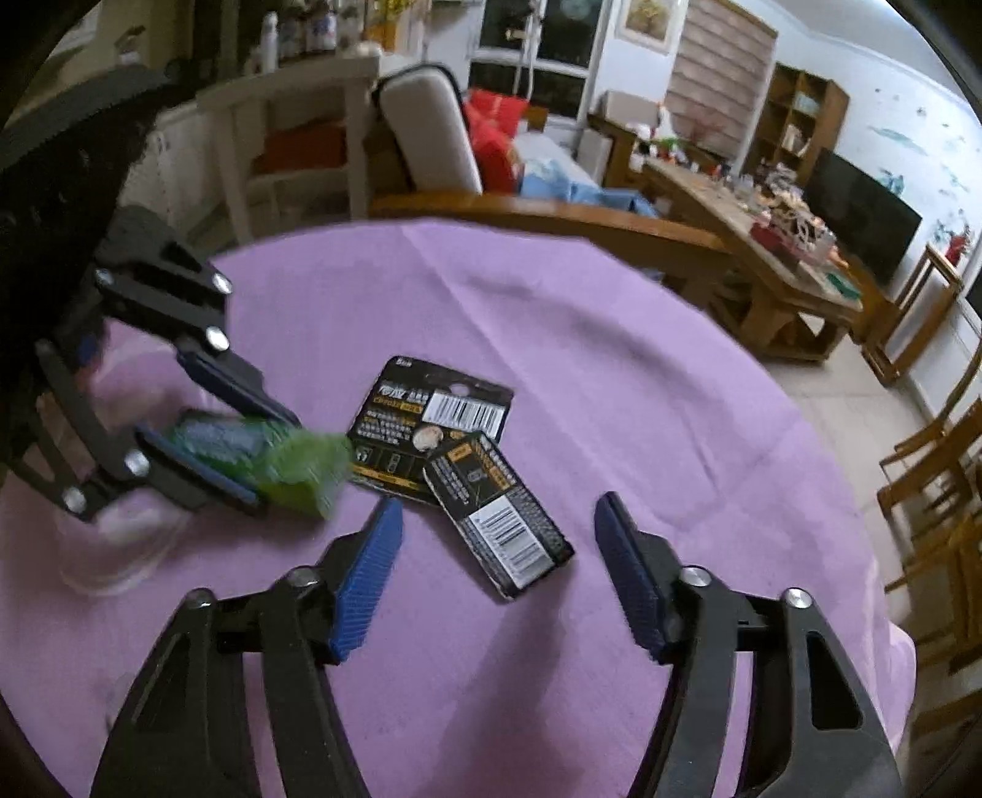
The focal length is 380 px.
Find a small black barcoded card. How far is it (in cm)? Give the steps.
Pixel: (502, 522)
Edge pixels: (461, 534), (527, 487)
Span in the image = √((527 - 461)² + (534 - 487)²) = 81 px
Actual span ≈ 3.1 cm
Distance from the camera = focal length × actual span / span in the image = 380 × 3.1 / 81 = 14.5 cm
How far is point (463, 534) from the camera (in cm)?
13.1
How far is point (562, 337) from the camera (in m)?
0.20
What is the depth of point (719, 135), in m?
2.48
